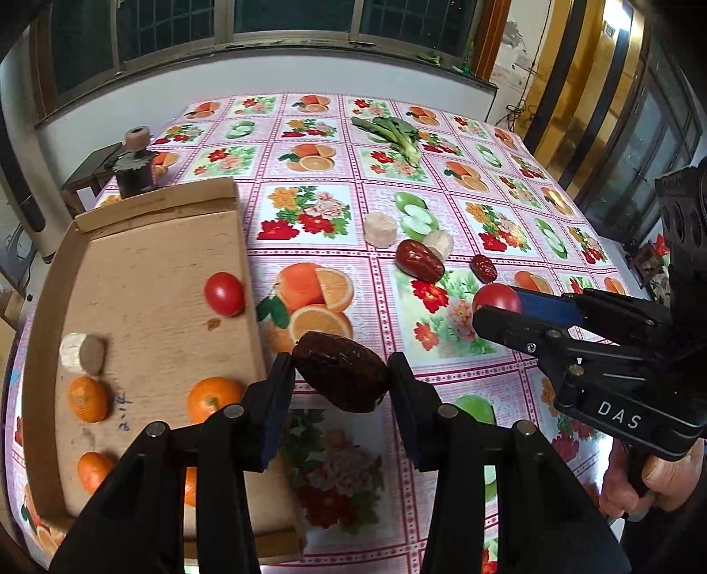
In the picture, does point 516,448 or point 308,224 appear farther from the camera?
point 308,224

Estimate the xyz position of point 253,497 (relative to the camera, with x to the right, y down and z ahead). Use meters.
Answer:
(-0.052, 0.125, 0.122)

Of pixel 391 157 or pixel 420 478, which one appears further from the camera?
pixel 391 157

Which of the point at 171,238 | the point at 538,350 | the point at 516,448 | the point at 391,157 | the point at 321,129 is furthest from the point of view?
the point at 321,129

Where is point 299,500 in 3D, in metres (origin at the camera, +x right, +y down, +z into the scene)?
(-0.024, 0.129, 0.128)

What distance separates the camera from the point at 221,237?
0.239 m

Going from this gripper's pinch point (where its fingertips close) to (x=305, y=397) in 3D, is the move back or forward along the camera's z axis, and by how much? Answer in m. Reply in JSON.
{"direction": "forward", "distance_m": 0.038}

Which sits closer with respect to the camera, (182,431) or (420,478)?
(182,431)

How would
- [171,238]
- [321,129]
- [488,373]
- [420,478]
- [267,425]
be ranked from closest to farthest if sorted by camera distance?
[267,425]
[420,478]
[488,373]
[171,238]
[321,129]

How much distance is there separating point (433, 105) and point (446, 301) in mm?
1356

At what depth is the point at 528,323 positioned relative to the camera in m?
0.107

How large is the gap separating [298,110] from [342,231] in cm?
37.1

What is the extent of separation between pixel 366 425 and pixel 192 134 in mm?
520

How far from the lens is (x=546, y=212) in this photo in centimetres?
37.0

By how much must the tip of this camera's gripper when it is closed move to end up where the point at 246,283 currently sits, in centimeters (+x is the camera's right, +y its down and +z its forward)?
(-6.1, -3.9, 4.2)

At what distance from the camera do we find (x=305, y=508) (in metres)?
0.125

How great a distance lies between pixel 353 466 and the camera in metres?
0.145

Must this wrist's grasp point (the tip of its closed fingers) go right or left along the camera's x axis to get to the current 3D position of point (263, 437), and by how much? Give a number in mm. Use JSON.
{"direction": "left", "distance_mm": 23}

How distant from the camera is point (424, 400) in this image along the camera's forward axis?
84 mm

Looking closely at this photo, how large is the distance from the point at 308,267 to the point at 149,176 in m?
0.238

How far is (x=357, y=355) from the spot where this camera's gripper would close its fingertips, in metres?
0.025

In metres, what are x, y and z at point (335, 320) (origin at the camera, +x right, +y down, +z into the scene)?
(-0.004, 0.023, 0.207)

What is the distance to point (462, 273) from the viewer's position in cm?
25.2

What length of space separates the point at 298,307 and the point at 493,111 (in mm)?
1613

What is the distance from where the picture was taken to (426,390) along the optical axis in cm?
8.9

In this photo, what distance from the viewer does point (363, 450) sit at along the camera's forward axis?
0.152 metres

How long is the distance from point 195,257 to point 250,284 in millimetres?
89
